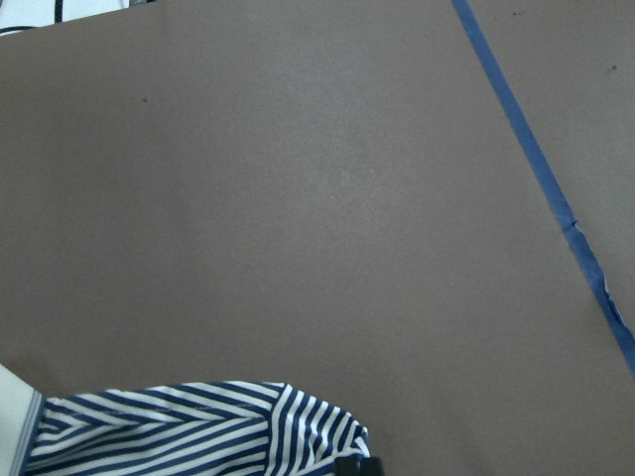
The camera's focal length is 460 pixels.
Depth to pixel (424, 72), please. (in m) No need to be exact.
0.29

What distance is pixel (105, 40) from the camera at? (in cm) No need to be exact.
30

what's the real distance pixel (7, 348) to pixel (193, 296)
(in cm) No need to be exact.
10

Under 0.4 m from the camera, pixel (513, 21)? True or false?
True

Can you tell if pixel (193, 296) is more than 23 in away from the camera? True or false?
False

